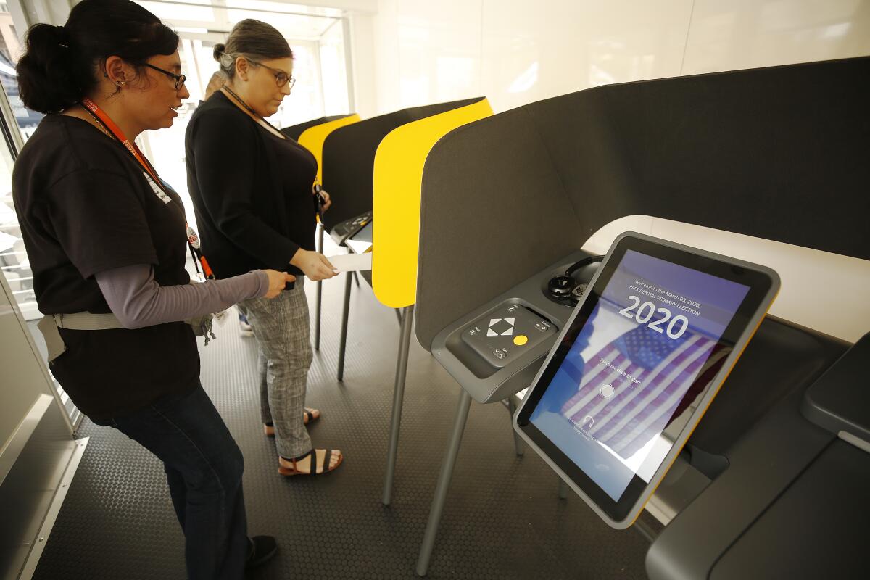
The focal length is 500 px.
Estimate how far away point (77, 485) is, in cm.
204.0
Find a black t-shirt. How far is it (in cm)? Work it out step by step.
Position in the image: (90, 240)
Opposite edges: (59, 114), (140, 407)
Size in pixels = sqrt((140 - 59)^2 + (407 - 114)^2) = 304 px
True size ≈ 62.4 cm
Depth = focal length * true size / size in pixels = 500 * 62.4 / 304 = 102.6 cm
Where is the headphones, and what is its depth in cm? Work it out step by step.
Position in the image: (569, 283)
Opposite edges: (554, 299), (596, 256)
Size in pixels = sqrt((596 - 554)^2 + (299 - 256)^2) = 60 px
True size ≈ 14.9 cm
Depth = focal length * true size / size in pixels = 500 * 14.9 / 60 = 124.2 cm
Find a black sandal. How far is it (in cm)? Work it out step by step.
Position in the image: (316, 466)
Opposite edges: (278, 469), (344, 458)
Size in pixels = sqrt((344 - 278)^2 + (469 - 458)^2) = 67 px
True size ≈ 27.5 cm
Depth = focal length * true size / size in pixels = 500 * 27.5 / 67 = 205.2 cm
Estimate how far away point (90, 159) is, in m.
0.967
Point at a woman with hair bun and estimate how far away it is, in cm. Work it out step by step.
Position in the image: (262, 225)
Opposite edges: (234, 26), (300, 471)
Size in pixels = sqrt((300 - 234)^2 + (471 - 26)^2) = 450 px
True size ≈ 141.8 cm
Depth = focal length * true size / size in pixels = 500 * 141.8 / 450 = 157.6 cm
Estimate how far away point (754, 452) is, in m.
0.765
